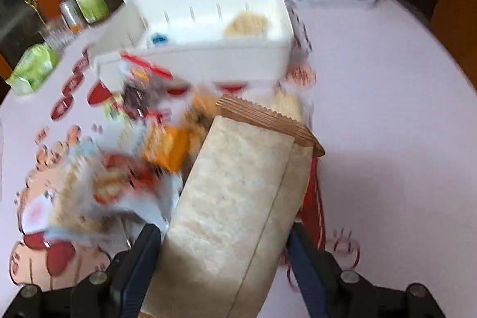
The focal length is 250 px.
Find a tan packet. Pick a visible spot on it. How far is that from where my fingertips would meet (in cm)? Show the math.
Where the fingertips would meet: at (225, 231), depth ≈ 12.9 cm
Tan packet: at (235, 220), depth ≈ 10.8 cm
Forward = object depth − fingertip depth = 10.8 − 12.9 = -2.1 cm
Right of the fingertips ≈ 0.4 cm
Down from the fingertips ≈ -1.1 cm
Total distance = √(forward² + right² + down²) = √((-2.1)² + 0.4² + (-1.1)²) = 2.4 cm
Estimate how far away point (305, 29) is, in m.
0.42
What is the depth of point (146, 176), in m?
0.24
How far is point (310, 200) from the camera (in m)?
0.26
